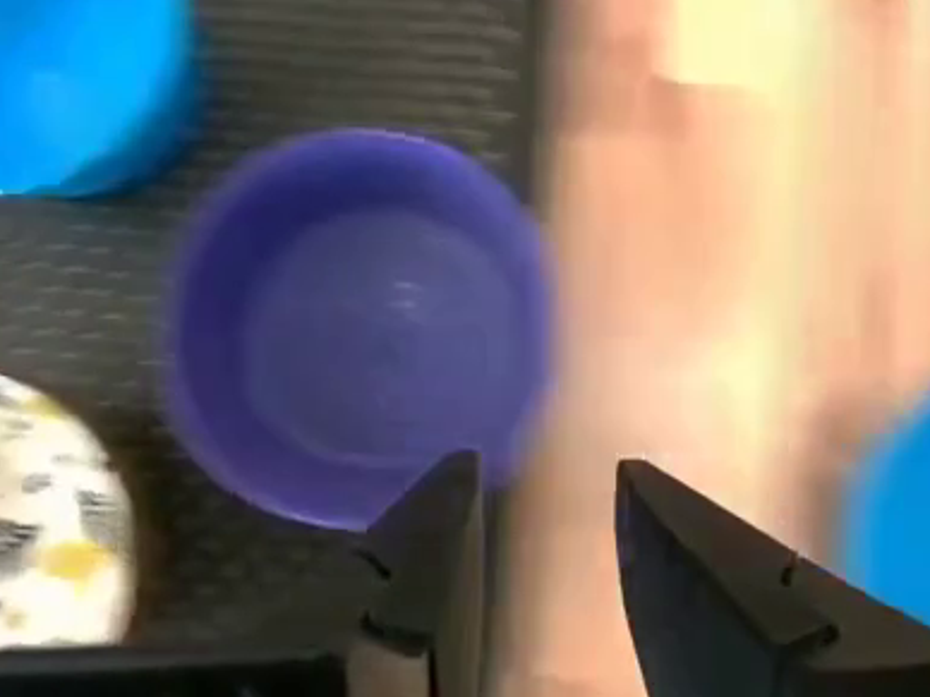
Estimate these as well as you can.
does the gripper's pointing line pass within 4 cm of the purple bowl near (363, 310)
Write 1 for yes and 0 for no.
0
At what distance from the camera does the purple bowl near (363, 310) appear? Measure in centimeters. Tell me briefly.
27.6 cm or so.
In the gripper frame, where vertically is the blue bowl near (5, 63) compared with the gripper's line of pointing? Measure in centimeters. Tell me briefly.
A correction of 6.0 cm up.
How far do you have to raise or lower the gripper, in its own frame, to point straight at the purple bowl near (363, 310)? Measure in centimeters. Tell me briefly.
Go 2.4 cm down.
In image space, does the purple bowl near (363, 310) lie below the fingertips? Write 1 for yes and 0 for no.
0.
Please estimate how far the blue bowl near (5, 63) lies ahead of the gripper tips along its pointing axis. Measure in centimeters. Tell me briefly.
Roughly 20.5 cm ahead of the tips.
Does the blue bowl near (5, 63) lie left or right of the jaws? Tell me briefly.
Going by the photo, left.
